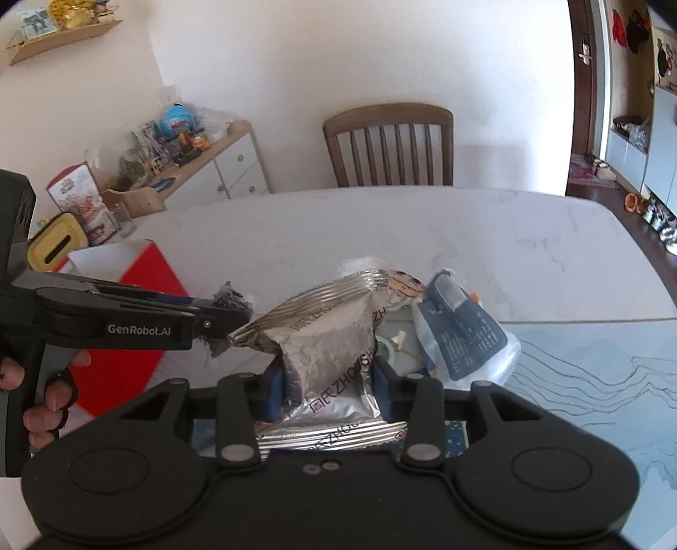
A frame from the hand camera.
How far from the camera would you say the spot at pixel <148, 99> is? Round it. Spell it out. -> Ninety-six centimetres.
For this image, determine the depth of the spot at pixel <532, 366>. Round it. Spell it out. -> Twenty-four centimetres.
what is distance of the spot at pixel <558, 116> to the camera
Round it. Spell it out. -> Eighty-two centimetres.
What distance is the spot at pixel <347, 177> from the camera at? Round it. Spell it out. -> One hundred thirteen centimetres.
